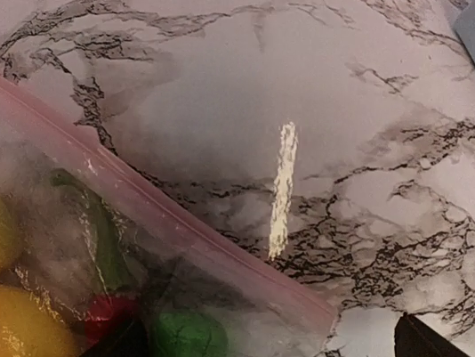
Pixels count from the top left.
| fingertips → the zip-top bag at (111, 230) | 3.1in |
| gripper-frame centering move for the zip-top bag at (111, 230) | 2.6in left, 0.9in up |
